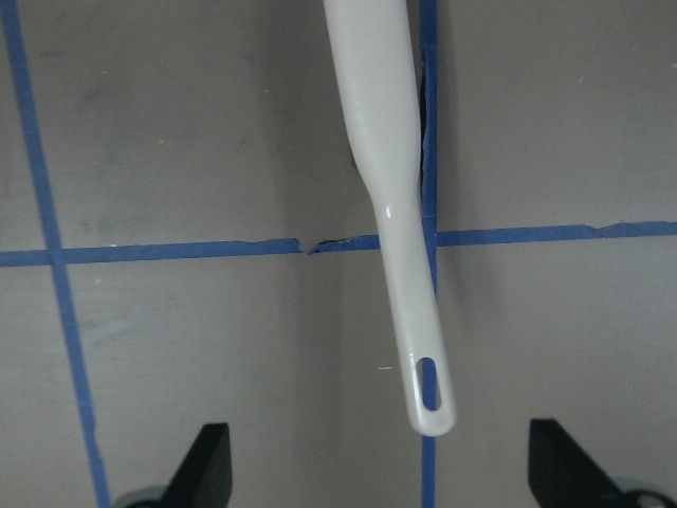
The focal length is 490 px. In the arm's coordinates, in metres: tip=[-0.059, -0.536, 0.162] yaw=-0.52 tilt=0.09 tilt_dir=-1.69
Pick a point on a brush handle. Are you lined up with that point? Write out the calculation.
Brush handle: at (370, 37)
Going straight down, the gripper lands at: (350, 297)
Gap right in the image ≈ 0.009 m
Gap up in the image ≈ 0.147 m
Image right, in the arm's axes = (cos(yaw), sin(yaw)) = (cos(-0.52), sin(-0.52)) = (0.868, -0.497)
Image up, in the arm's axes = (-sin(yaw), cos(yaw)) = (0.497, 0.868)
Move = gap right × image right + gap up × image up = 0.009 × (0.868, -0.497) + 0.147 × (0.497, 0.868) = (0.081, 0.123) m
New position = tip + move = (-0.059, -0.536) + (0.081, 0.123) = (0.022, -0.413) m
Distance to move = √(0.081² + 0.123²) = 0.147 m
Lined up (within 0.02 m)? 0.147 ≥ 0.02, so no
